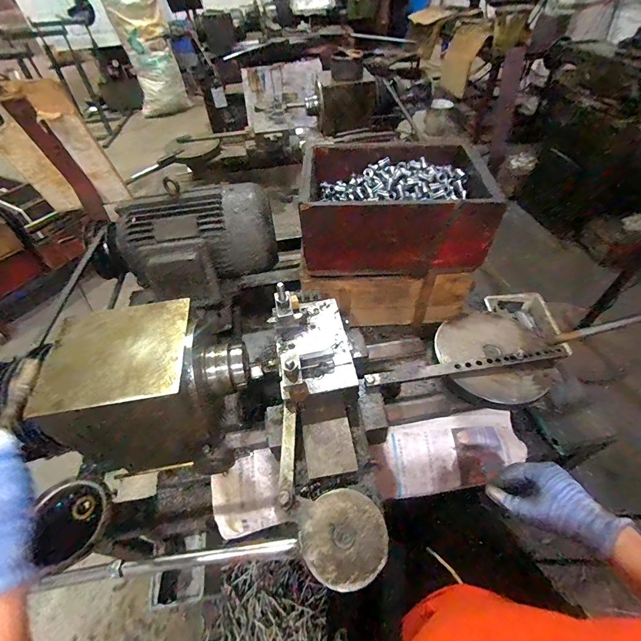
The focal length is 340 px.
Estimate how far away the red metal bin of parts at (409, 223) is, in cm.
69.5
